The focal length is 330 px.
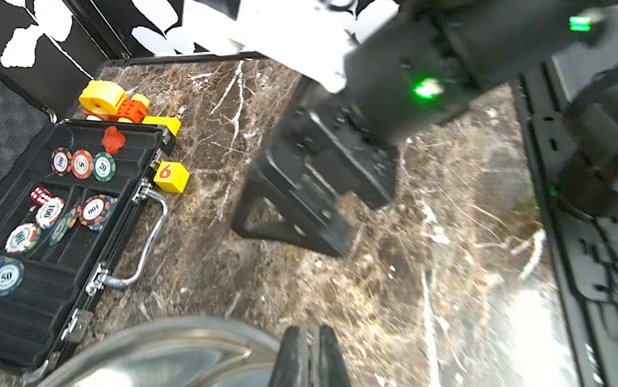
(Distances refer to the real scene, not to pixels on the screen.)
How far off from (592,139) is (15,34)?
29.67 inches

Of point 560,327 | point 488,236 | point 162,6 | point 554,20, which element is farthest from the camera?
point 162,6

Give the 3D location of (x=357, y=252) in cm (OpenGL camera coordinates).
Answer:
(5.3, -5.8, -36.9)

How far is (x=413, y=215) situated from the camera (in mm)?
375

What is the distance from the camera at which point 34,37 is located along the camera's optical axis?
523mm

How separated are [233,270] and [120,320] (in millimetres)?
131

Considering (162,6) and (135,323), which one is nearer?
(135,323)

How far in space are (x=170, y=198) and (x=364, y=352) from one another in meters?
0.298

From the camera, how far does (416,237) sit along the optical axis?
14.31 inches

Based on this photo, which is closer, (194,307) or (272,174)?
(272,174)

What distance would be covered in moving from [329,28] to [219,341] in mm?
170

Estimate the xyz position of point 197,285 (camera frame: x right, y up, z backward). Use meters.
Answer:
(-0.126, -0.094, -0.386)

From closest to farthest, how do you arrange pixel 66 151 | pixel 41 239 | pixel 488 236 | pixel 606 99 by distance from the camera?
pixel 606 99 < pixel 488 236 < pixel 41 239 < pixel 66 151

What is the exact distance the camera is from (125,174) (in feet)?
1.471

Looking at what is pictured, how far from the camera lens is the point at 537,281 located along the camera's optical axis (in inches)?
12.74

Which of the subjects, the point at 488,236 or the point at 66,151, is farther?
the point at 66,151

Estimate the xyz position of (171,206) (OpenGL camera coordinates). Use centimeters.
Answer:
(-18.1, -1.4, -44.0)

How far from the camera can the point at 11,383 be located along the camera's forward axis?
1.235 feet

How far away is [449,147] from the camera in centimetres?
40.1

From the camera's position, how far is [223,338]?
192 mm

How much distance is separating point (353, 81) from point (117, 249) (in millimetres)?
375

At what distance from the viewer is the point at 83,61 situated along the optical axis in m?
0.610

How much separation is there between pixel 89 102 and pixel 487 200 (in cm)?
55.8
